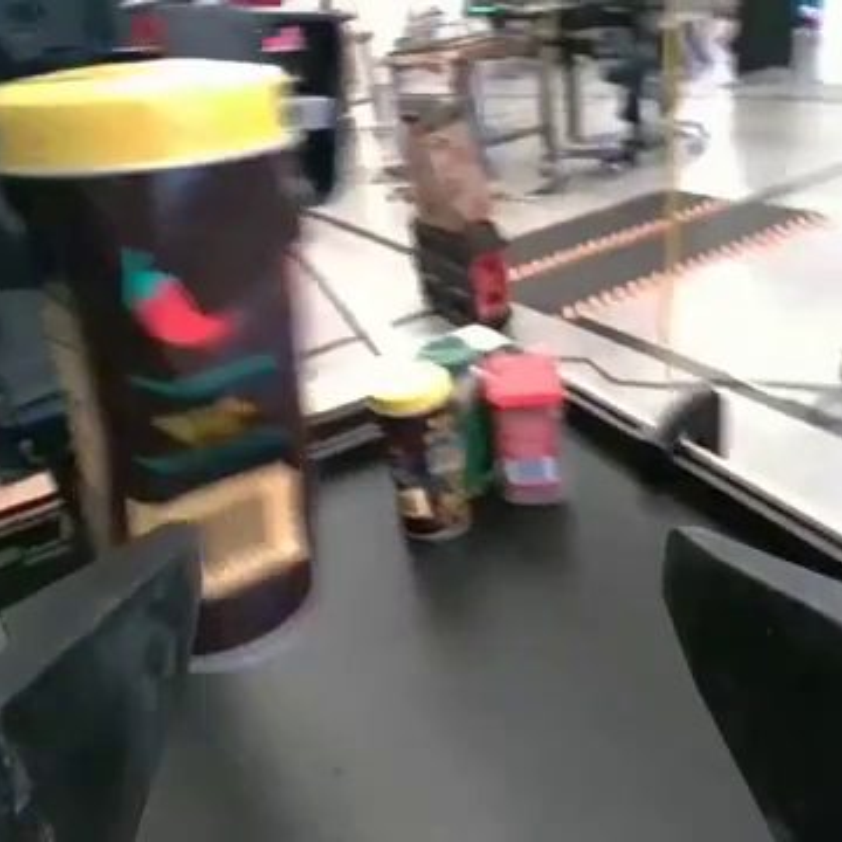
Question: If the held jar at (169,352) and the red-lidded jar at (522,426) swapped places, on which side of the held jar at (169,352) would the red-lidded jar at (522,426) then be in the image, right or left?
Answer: left

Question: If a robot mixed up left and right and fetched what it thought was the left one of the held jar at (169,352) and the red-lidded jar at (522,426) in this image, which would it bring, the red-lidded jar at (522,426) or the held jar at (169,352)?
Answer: the red-lidded jar

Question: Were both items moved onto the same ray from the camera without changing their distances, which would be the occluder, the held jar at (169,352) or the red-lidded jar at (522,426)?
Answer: the held jar

